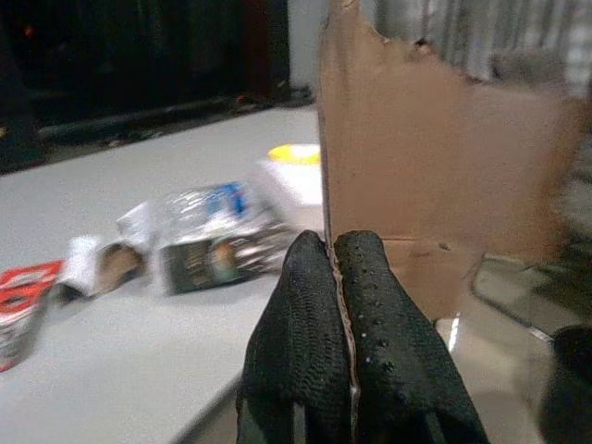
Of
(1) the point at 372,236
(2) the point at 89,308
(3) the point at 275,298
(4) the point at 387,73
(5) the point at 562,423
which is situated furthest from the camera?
(5) the point at 562,423

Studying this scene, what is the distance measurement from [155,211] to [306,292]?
0.411 m

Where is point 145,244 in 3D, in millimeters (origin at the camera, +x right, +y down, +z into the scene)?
(-159, 24, 390)

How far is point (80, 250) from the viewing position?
0.374m

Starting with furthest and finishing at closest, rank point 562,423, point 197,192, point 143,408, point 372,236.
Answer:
point 562,423 → point 197,192 → point 143,408 → point 372,236

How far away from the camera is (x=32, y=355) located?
1.002 feet

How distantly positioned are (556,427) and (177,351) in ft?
3.090

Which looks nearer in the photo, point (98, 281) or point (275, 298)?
point (275, 298)

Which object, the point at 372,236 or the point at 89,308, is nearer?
the point at 372,236

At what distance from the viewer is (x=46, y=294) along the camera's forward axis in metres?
0.378

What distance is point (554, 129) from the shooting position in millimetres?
167

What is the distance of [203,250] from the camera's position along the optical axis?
1.226 ft

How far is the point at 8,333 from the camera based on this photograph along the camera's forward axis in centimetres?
32.8

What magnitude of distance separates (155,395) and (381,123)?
9.59 inches

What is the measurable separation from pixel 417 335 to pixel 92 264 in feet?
1.223

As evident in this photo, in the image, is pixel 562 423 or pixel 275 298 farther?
pixel 562 423

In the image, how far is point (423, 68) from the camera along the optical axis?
153 millimetres

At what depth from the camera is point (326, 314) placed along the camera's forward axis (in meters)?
0.064

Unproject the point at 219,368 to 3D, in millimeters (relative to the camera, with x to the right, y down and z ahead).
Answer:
(-60, 112, 284)

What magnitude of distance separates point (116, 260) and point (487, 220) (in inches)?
13.41

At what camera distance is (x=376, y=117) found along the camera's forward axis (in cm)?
14.5

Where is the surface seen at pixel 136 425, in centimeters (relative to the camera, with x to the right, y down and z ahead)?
(-10.7, 13.5, 24.7)

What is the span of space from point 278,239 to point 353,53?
0.960ft
